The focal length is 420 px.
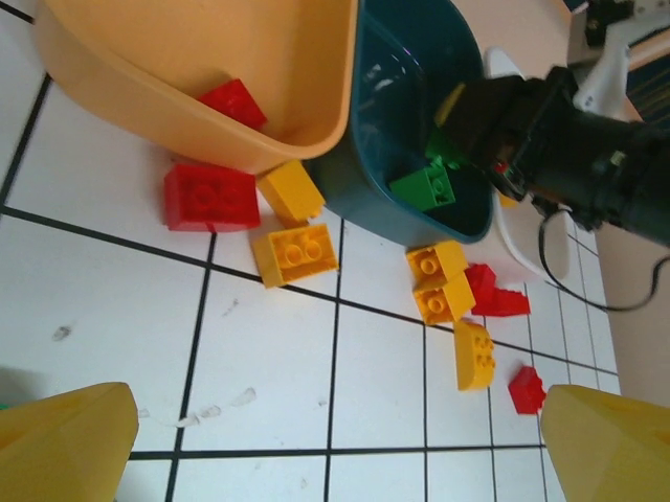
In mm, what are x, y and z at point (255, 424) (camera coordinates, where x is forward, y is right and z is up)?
(237, -44, -98)

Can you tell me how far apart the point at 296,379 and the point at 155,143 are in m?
0.16

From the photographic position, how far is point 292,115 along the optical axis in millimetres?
278

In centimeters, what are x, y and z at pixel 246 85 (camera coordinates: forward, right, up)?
(28.4, -5.9, 11.6)

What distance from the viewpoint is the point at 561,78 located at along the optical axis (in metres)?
0.23

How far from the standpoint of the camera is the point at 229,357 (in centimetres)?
23.5

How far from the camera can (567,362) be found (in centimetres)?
53.8

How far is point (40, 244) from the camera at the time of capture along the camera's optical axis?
0.615 ft

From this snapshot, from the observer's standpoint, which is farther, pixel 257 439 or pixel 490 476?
pixel 490 476

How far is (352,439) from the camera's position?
0.28 meters

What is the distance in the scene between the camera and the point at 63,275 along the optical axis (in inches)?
7.50

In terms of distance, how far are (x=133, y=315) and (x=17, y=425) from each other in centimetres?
14.3

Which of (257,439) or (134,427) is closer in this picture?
(134,427)

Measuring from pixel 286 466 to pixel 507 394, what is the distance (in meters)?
0.27

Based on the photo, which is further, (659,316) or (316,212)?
(659,316)

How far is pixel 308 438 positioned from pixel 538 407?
0.919 ft

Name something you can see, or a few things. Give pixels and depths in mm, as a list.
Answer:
- orange tray (209, 53): 270 mm
- red lego (233, 103): 252 mm
- teal tray (388, 94): 397 mm

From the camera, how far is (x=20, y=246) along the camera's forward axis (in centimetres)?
18.2
